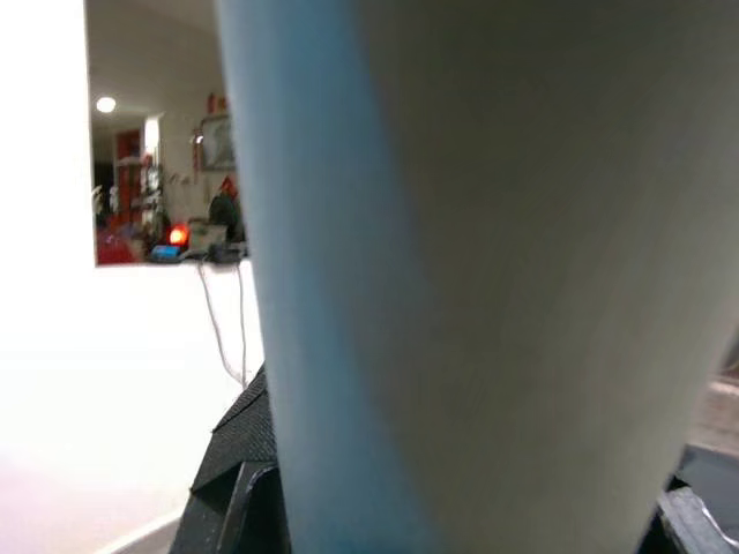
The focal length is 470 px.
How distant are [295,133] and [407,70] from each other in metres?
0.012

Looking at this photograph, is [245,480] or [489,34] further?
[245,480]

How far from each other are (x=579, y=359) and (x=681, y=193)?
1.8 cm

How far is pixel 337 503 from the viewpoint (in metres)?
0.059

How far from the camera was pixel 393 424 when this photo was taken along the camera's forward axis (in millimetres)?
51

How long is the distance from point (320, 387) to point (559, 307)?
2.7 cm

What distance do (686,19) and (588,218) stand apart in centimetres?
1.7

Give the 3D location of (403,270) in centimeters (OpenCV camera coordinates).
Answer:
(0.3, 0.0, 4.5)

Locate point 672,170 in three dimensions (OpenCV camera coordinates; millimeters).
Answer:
(27, -9, 41)

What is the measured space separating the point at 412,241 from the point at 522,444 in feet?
0.086

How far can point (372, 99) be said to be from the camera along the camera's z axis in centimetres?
4.0

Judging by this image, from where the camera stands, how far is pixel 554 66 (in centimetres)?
3.8

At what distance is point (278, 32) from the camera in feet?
0.135

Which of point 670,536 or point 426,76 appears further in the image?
point 670,536

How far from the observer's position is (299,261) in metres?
0.048

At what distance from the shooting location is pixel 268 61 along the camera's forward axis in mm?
43

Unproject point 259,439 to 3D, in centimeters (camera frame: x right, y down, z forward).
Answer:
(-1.7, 2.5, 7.0)

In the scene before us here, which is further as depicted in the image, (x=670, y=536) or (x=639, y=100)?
(x=670, y=536)

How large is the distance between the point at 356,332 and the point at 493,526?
30mm

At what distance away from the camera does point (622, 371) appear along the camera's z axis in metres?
0.049

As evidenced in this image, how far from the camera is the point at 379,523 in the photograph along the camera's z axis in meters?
0.057
